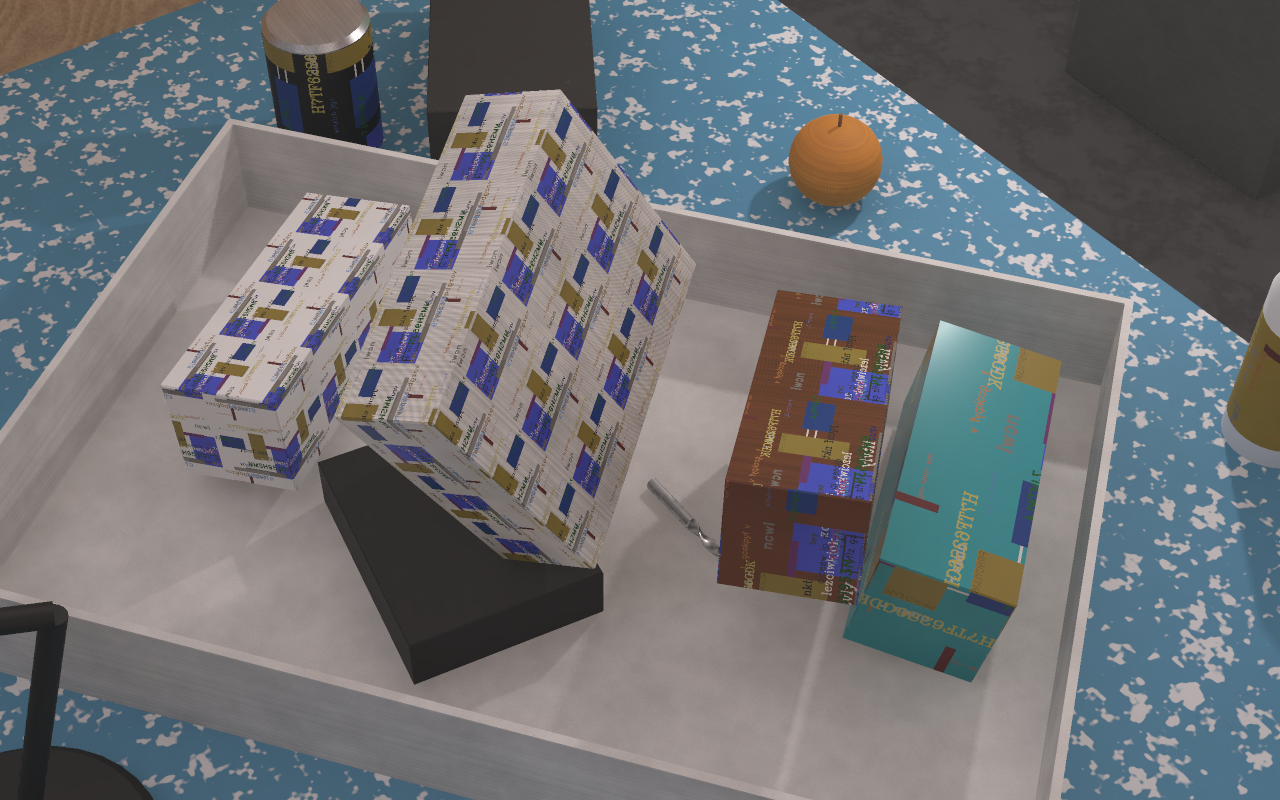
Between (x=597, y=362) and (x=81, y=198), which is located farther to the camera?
(x=81, y=198)

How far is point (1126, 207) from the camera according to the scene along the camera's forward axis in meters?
2.340

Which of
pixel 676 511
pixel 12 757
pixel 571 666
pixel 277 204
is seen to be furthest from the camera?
pixel 277 204

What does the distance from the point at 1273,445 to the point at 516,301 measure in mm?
492

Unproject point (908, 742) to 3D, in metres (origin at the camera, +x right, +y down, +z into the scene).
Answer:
(0.143, 0.183, 0.952)

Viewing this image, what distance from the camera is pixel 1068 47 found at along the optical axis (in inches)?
101.69

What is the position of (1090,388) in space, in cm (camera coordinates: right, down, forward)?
(28.6, -0.7, 113.4)

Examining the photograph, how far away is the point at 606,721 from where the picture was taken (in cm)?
95.8

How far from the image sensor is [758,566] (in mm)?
916

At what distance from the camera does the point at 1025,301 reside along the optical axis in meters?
1.105

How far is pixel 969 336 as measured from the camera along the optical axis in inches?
41.16

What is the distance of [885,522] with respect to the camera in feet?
3.158

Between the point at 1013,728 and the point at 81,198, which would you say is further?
the point at 81,198

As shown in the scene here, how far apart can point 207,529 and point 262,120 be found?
15.40 inches

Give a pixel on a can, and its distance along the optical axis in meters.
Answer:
[323, 69], 1.205 meters

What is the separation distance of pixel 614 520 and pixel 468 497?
0.162 metres

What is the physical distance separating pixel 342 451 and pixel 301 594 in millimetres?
109

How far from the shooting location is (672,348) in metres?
1.154
